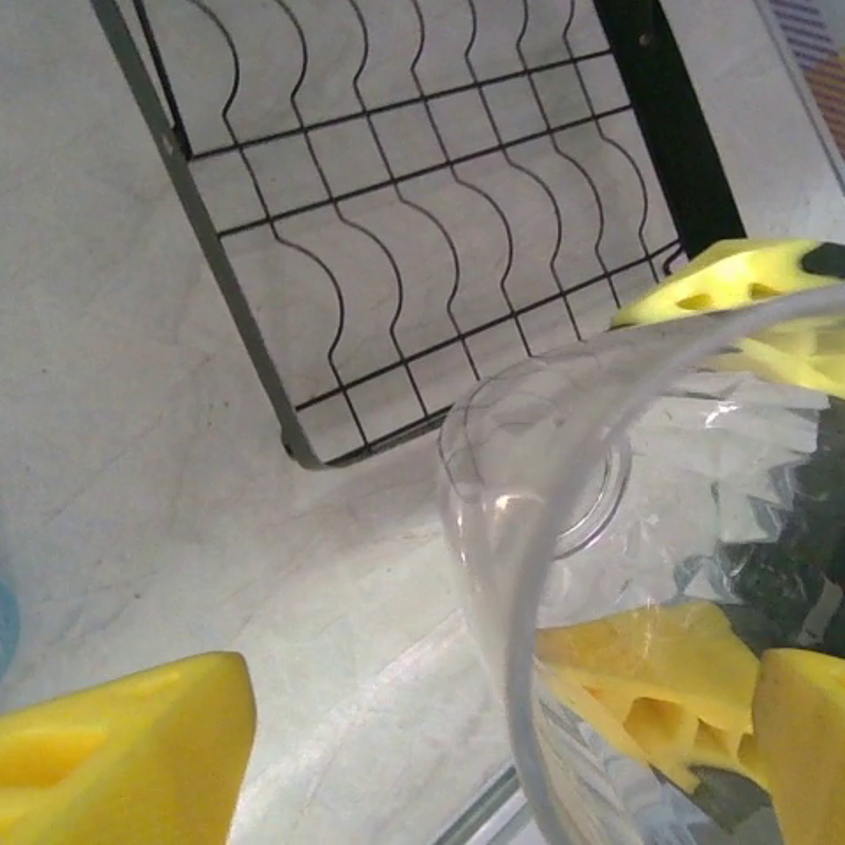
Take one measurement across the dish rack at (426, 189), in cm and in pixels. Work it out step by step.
Physical size ~ 28.8 cm
Opposite edges: (199, 242), (672, 35)
Apparent size = sqrt((672 - 199)**2 + (242 - 35)**2) = 516 px
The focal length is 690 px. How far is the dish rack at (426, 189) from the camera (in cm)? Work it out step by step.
Depth = focal length * physical size / apparent size = 690 * 28.8 / 516 = 38.5 cm
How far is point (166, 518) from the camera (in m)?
0.331
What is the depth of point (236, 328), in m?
0.349
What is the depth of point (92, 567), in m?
0.317
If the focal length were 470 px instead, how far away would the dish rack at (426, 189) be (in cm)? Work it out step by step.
Depth = focal length * physical size / apparent size = 470 * 28.8 / 516 = 26.2 cm
